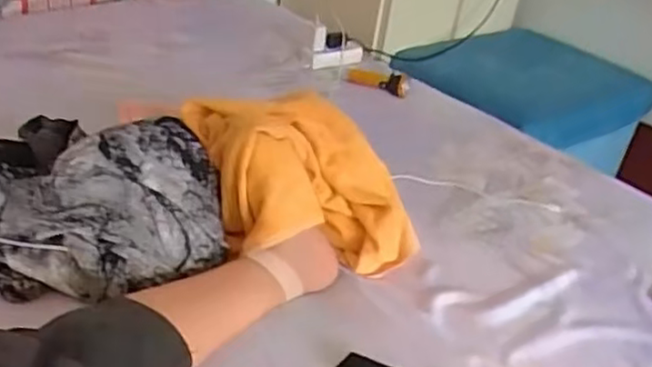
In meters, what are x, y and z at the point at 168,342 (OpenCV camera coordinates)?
(-0.144, 0.146, 0.614)

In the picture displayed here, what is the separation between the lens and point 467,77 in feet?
4.997

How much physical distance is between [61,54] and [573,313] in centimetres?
94.1

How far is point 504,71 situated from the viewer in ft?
5.043

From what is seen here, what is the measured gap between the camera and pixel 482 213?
96.9 cm

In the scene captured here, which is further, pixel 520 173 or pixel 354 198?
pixel 520 173

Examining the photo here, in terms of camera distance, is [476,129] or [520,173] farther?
[476,129]

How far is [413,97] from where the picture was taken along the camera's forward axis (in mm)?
1224

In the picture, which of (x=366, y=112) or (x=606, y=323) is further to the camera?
(x=366, y=112)

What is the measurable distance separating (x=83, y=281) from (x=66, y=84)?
22.11 inches

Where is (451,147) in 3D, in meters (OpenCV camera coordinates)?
(0.210, -0.060, 1.141)

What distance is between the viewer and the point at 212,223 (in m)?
0.790

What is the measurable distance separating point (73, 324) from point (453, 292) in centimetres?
44.1

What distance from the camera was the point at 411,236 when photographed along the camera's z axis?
0.826 m

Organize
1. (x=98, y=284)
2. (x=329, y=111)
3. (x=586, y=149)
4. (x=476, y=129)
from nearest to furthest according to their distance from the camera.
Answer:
(x=98, y=284) < (x=329, y=111) < (x=476, y=129) < (x=586, y=149)

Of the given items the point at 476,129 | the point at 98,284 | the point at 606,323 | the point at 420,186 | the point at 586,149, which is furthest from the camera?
the point at 586,149

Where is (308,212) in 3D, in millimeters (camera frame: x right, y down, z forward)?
(-21, 34, 800)

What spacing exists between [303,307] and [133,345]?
0.229 metres

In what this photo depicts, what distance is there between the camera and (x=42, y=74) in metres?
1.191

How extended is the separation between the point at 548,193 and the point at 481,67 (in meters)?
0.595

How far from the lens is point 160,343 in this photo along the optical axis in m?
0.611

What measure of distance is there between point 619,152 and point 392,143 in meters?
0.716

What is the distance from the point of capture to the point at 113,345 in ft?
1.936
